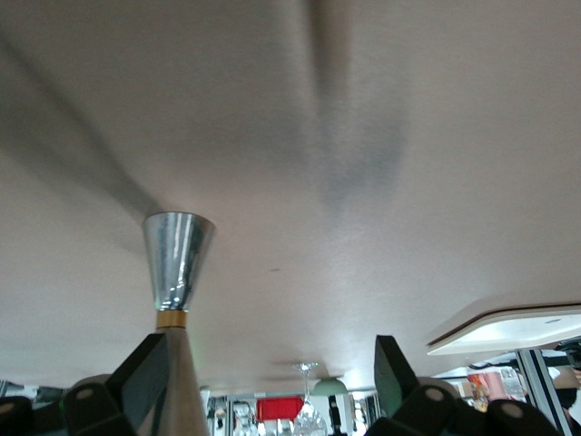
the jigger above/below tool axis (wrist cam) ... up by 2 in
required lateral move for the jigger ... left
